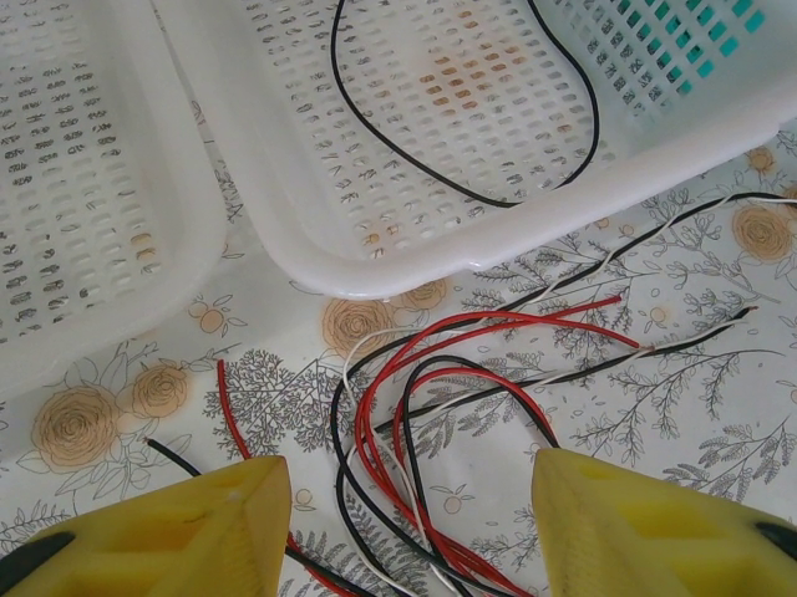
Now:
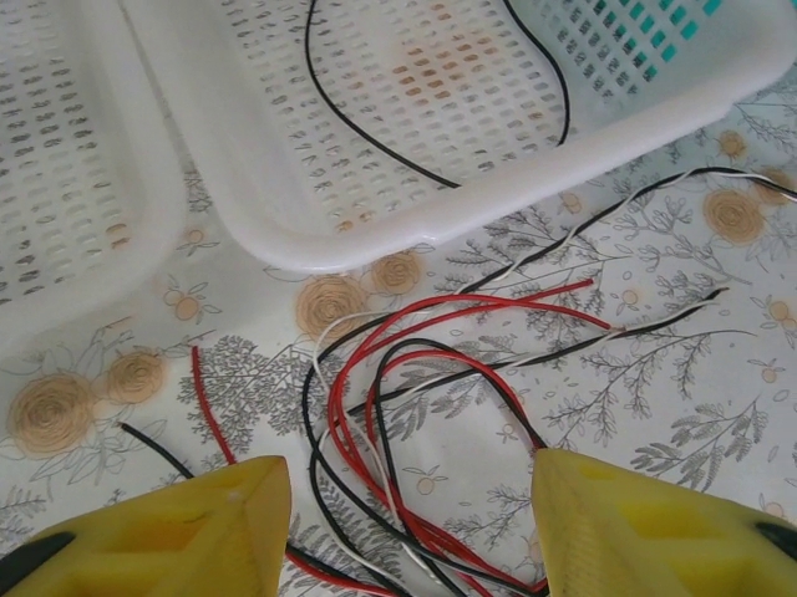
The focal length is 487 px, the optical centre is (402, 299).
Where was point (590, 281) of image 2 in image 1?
[618, 298]
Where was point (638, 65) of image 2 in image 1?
[672, 80]
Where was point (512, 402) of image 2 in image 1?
[540, 421]
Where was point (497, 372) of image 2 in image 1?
[525, 390]
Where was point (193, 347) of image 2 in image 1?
[218, 361]
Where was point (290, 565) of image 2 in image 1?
[317, 584]
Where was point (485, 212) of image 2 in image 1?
[530, 237]
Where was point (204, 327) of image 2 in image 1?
[229, 340]
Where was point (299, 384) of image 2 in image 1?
[325, 400]
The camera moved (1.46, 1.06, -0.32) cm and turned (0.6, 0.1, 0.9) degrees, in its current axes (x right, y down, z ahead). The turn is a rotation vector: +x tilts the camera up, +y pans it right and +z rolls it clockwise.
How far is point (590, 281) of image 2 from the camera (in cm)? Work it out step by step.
In image 1: (618, 298)
Lens distortion: small
Corrected for the turn = (618, 298) rotated by (-0.6, -0.1, -0.9) degrees = (617, 300)
Shift in x = 617 - 590 = 27 px
Pixels from centre = 617 - 402 = 215 px
Depth = (focal length × move right - pixels from centre × move ahead) / shift = (487 × 1.46 - 215 × (-0.32)) / 27 = (711.02 - (-68.8)) / 27 = 779.82 / 27 = 28.9 cm
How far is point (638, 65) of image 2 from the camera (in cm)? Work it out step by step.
In image 1: (672, 80)
Lens distortion: small
Corrected for the turn = (672, 80) rotated by (-0.6, -0.1, -0.9) degrees = (666, 82)
Shift in x = 666 - 638 = 28 px
Pixels from centre = 666 - 402 = 264 px
Depth = (focal length × move right - pixels from centre × move ahead) / shift = (487 × 1.46 - 264 × (-0.32)) / 28 = (711.02 - (-84.48)) / 28 = 795.5 / 28 = 28.4 cm
